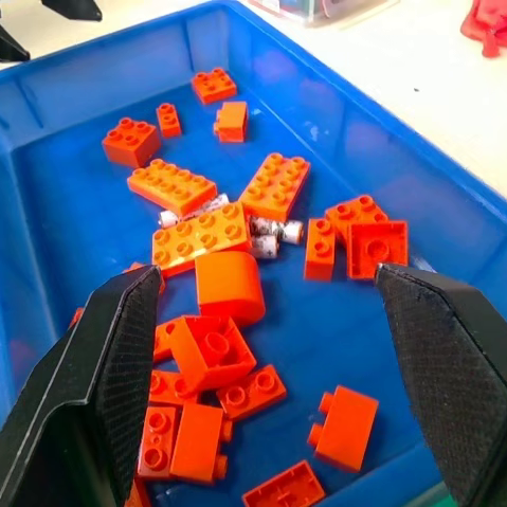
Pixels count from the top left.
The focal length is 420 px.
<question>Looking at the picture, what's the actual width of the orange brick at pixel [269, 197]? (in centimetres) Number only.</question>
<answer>3.0</answer>
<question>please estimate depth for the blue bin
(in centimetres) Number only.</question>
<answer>28.1</answer>
